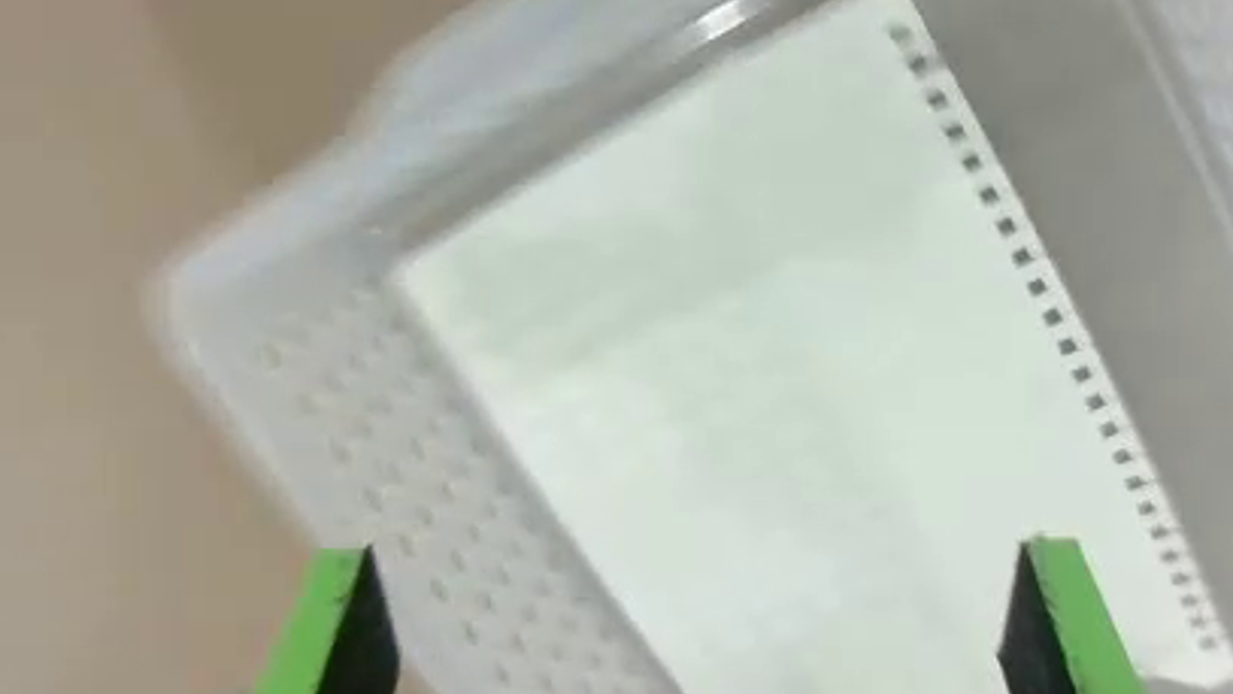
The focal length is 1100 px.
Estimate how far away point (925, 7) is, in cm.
23.7
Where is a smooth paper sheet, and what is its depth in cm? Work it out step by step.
Pixel: (813, 386)
Edge pixels: (594, 575), (1076, 313)
Size in pixels = √((1076 - 594)² + (575 - 313)²) = 549 px
True size ≈ 13.8 cm
Distance from the camera = focal length × true size / size in pixels = 1100 × 13.8 / 549 = 27.7 cm
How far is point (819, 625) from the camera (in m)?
0.28
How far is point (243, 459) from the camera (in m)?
0.28
